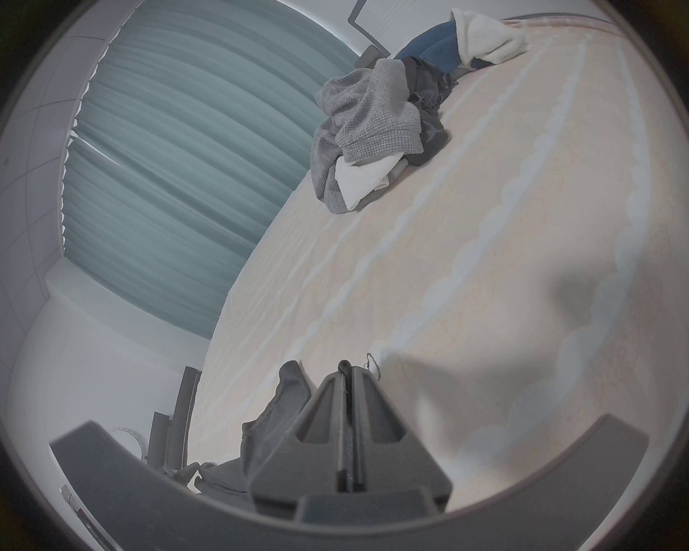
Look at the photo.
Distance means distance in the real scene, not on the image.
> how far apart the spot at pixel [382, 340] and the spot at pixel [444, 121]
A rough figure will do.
roughly 11 inches
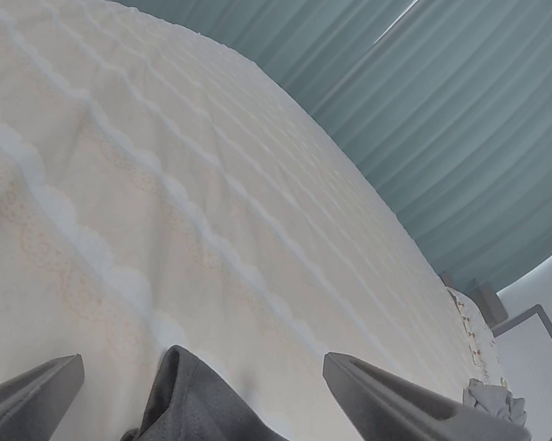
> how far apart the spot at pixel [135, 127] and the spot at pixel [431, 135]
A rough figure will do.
roughly 63 inches
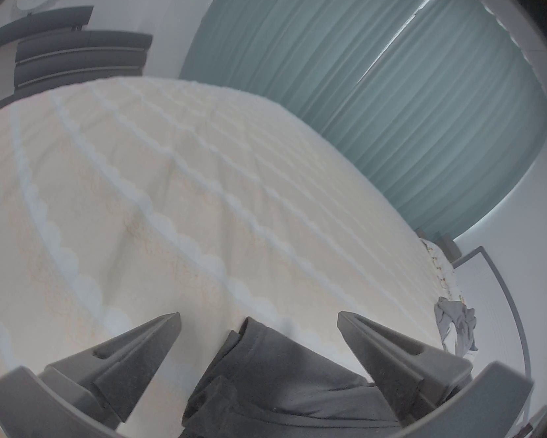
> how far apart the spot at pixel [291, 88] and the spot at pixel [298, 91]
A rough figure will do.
roughly 3 inches
